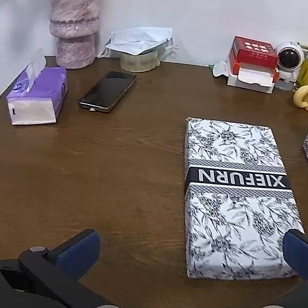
<question>distance camera the spot at pixel column 177, row 294</question>
<answer>About 30.2 cm</answer>
<question>From where the camera stands, is the worktop at column 39, row 177 or the spot at pixel column 222, row 205 closer?</question>
<answer>The spot at pixel column 222, row 205</answer>
<question>Give the depth of the spot at pixel column 92, row 201 relative to the camera.</question>
<answer>About 39.2 cm</answer>
<question>distance camera the spot at pixel column 9, row 157</question>
<answer>About 44.2 cm</answer>
<question>What is the distance between the worktop at column 39, row 177 and the spot at pixel column 43, row 126, measured point to point?</question>
<answer>About 13.1 cm</answer>
<question>Camera distance of the spot at pixel column 229, row 49?</question>
<answer>About 67.4 cm</answer>
<question>please estimate depth for the spot at pixel column 205, row 50</question>
<answer>About 67.9 cm</answer>
